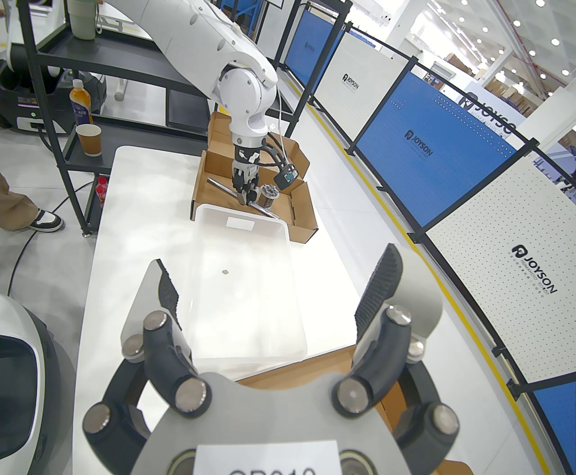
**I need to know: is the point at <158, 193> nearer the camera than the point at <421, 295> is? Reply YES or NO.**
NO.

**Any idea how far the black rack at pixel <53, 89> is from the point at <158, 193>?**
~112.5 cm.

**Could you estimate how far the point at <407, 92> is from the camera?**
~192.8 cm.

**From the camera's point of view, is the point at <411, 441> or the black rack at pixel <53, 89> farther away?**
The black rack at pixel <53, 89>.

